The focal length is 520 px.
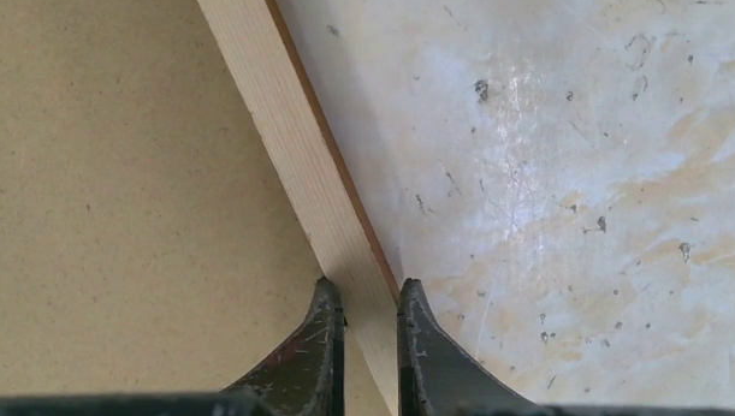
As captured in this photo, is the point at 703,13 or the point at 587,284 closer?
the point at 703,13

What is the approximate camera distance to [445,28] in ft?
0.47

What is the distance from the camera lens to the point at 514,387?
0.569ft

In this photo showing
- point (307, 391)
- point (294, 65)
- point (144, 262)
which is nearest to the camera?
point (307, 391)

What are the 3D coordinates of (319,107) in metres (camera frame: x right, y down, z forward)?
(-0.013, -0.028, 0.146)

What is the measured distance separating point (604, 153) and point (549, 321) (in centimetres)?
5.7

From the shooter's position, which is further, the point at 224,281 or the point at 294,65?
the point at 224,281

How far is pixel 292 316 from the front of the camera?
0.16 metres

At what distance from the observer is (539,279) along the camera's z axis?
16.3 centimetres

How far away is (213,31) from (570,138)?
102 mm

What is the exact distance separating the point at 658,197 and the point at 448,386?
4.53 inches

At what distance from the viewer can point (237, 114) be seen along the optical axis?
147 millimetres

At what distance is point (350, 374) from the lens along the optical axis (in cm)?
8.3

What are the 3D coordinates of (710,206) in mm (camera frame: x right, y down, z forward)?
(107, -1, 156)

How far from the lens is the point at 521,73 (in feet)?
0.48

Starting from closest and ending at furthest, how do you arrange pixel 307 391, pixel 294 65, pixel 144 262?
pixel 307 391 → pixel 294 65 → pixel 144 262

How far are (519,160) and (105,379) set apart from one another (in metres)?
0.15

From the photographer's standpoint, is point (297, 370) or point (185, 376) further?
point (185, 376)

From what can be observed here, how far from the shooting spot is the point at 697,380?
17.3 cm

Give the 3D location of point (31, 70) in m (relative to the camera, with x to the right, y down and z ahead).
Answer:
(-0.090, -0.037, 0.143)

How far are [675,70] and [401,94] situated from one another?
0.08 metres

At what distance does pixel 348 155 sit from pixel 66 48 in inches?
3.14

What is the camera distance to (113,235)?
0.513 feet
